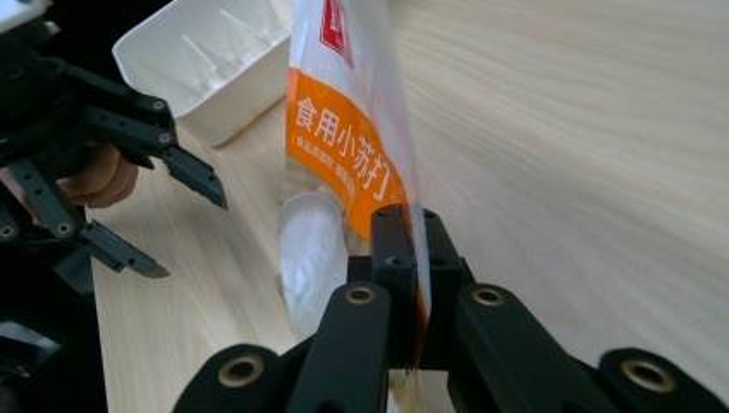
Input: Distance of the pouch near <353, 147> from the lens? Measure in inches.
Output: 5.3 in
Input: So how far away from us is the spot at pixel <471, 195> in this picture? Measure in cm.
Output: 22.8 cm
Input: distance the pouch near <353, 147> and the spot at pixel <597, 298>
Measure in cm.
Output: 13.3 cm
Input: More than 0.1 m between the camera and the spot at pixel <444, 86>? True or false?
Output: true
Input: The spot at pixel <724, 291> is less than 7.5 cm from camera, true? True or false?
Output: false
